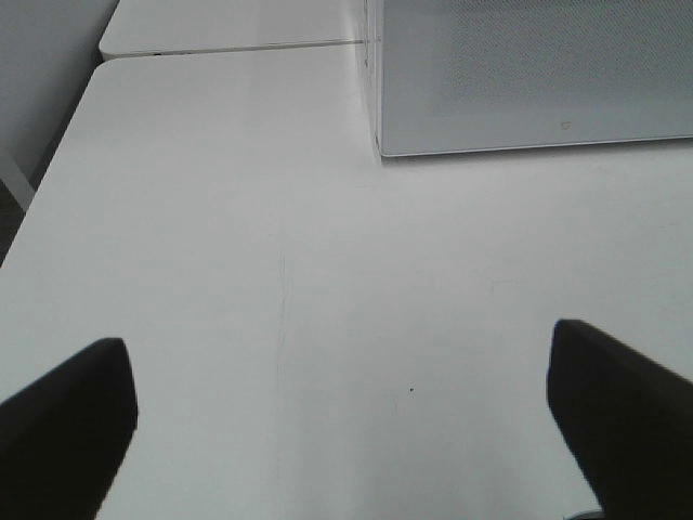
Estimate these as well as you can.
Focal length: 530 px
In camera coordinates, the point at (422, 476) has a depth of 33.9 centimeters.
From the camera's viewpoint, the farther of the point at (374, 122) and the point at (262, 400) is the point at (374, 122).
Comparing how far the point at (585, 433) and the point at (204, 388) are from the camera, the nearer is the point at (585, 433).
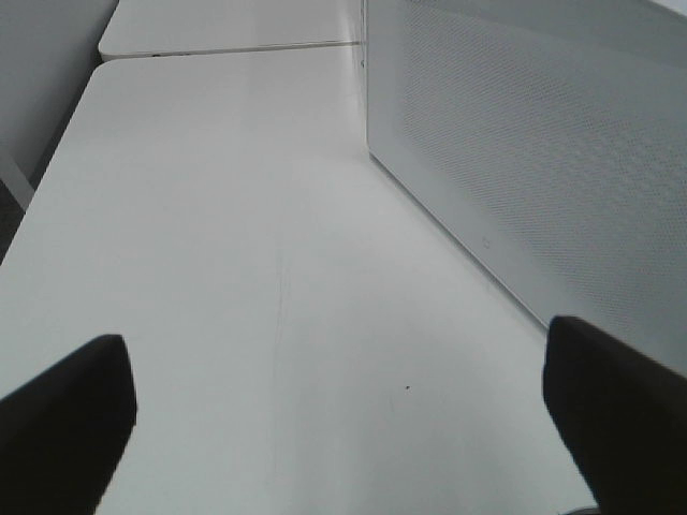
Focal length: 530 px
In camera coordinates, the point at (500, 411) has a depth of 36.7 centimeters.
From the camera's viewpoint, the farther of the point at (356, 192) and the point at (18, 195) is the point at (18, 195).
Comparing how far the point at (642, 339) and the point at (427, 214) are from the camera, the nearer is the point at (642, 339).
